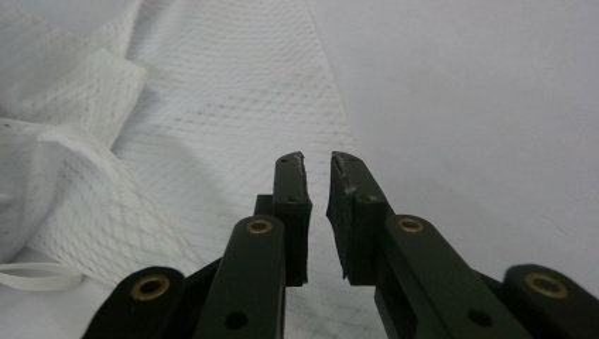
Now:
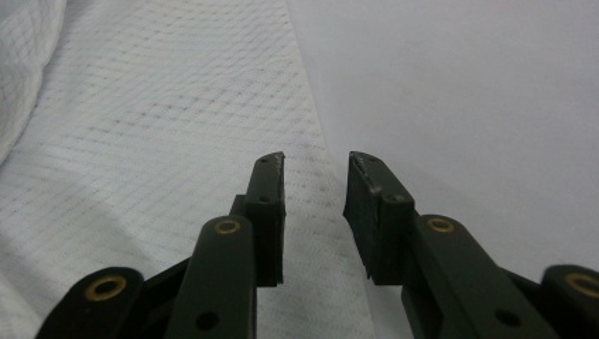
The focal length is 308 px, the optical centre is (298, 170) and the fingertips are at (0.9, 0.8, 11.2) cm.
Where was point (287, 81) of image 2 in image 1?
[317, 83]
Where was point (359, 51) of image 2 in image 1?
[375, 58]
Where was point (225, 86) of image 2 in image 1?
[266, 88]
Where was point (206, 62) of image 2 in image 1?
[252, 68]
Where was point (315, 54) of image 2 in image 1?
[340, 60]
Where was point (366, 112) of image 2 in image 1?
[384, 110]
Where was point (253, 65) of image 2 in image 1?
[289, 70]
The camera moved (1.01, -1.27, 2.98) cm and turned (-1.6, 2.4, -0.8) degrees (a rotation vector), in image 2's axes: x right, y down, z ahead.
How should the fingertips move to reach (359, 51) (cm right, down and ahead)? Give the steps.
Match in image 1: (375, 58)
Lens distortion: small
With the camera's turn undone = (375, 58) rotated by (1.6, -2.4, 0.8) degrees = (364, 50)
Shift in x = 364 − 359 = 5 px, too small to triangulate
Estimated depth ≈ 15.1 cm
Right of the camera = (x − centre x) × depth / focal length = (359 − 298) × 15.1 / 308 = 3.0 cm
Down from the camera = (y − centre y) × depth / focal length = (51 − 170) × 15.1 / 308 = -5.8 cm
From the fingertips = (right, down, depth) − fingertips = (3.0, -5.8, 15.1) − (0.9, 0.8, 11.2) = (2.1, -6.6, 3.9) cm
Between the fingers? no
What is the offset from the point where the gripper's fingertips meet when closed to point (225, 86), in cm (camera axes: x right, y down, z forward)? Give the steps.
Match in image 1: (266, 88)
Lens distortion: small
With the camera's turn undone = (266, 88) rotated by (1.6, -2.4, 0.8) degrees = (254, 78)
Shift in x = 254 − 225 = 29 px
Pixels from centre = 254 − 298 = -44 px
Depth = (focal length × move right − pixels from centre × move ahead) / shift = (308 × 1.01 − (-44) × 2.98) / 29 = (311.08 − (-131.12)) / 29 = 442.2 / 29 = 15.2 cm
Right of the camera = (x − centre x) × depth / focal length = (225 − 298) × 15.2 / 308 = -3.6 cm
Down from the camera = (y − centre y) × depth / focal length = (86 − 170) × 15.2 / 308 = -4.1 cm
From the fingertips = (right, down, depth) − fingertips = (-3.6, -4.1, 15.2) − (0.9, 0.8, 11.2) = (-4.5, -4.9, 4.0) cm
Between the fingers? no
